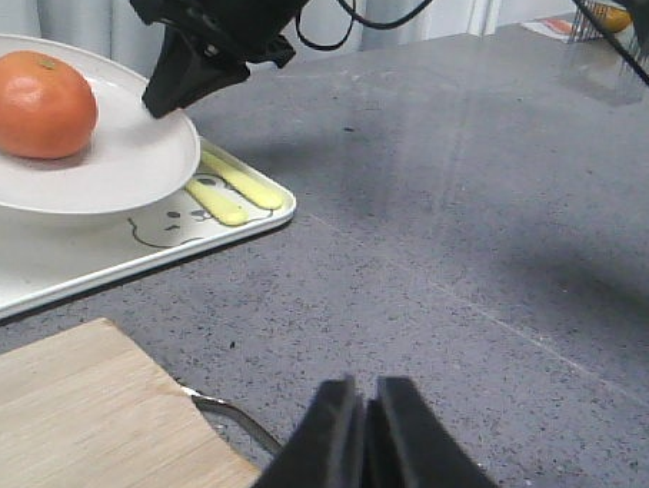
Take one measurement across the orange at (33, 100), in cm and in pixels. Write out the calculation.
True size ≈ 6.6 cm
Endpoints: (33, 52), (33, 158)
Size in the image = 158 - 52 = 106 px
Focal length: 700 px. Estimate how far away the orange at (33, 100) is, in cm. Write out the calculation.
Depth = focal length · true size / size in the image = 700 · 6.6 / 106 = 43.6 cm
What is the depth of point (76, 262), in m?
0.462
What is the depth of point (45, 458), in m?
0.313
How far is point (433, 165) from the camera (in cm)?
69.2
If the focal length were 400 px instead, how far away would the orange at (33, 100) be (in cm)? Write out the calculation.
Depth = focal length · true size / size in the image = 400 · 6.6 / 106 = 24.9 cm
